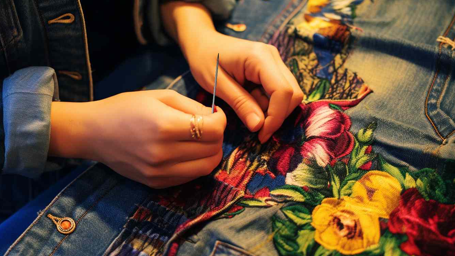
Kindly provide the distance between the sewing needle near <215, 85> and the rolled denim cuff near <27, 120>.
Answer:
Approximately 15 centimeters.
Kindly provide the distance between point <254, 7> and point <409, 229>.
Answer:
Approximately 29 centimeters.
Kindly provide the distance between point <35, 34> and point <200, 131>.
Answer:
Approximately 18 centimeters.
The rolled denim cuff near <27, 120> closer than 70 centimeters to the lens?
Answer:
yep
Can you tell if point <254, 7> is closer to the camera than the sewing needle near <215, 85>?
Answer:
nope
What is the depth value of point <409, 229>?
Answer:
Roughly 30 centimeters from the viewpoint.
